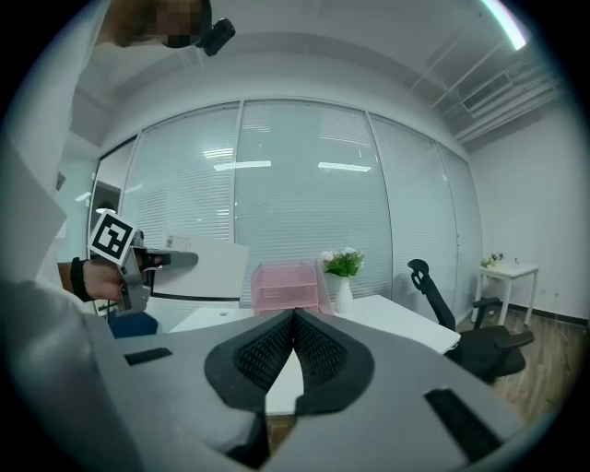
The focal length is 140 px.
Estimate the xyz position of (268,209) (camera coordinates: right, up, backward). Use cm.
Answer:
(-16.0, 16.2, -83.0)

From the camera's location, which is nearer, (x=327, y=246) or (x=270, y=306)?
(x=270, y=306)

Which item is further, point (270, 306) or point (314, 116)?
point (314, 116)

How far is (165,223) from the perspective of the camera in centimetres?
75.6

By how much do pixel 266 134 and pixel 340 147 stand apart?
21.77 inches

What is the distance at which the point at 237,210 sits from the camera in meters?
0.809

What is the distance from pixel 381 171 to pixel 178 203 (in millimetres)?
1524

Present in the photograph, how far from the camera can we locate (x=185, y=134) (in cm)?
79.7

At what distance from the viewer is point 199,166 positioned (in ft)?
2.627

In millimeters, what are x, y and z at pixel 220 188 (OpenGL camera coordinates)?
(-478, 308, -809)

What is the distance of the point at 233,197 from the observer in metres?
0.807

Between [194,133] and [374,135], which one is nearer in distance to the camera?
[194,133]

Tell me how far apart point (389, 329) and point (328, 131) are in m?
1.315

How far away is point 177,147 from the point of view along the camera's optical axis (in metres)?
0.786

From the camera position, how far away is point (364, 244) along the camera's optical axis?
2.919 feet

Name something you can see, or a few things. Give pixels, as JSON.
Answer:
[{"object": "organizer", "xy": [288, 288]}]

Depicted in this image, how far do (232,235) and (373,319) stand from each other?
35.31 inches

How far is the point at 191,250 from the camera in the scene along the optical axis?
9.33 inches
